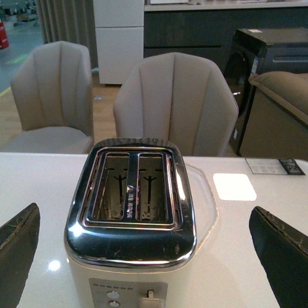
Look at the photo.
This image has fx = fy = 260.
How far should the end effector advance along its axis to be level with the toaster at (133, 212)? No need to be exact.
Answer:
6 inches.
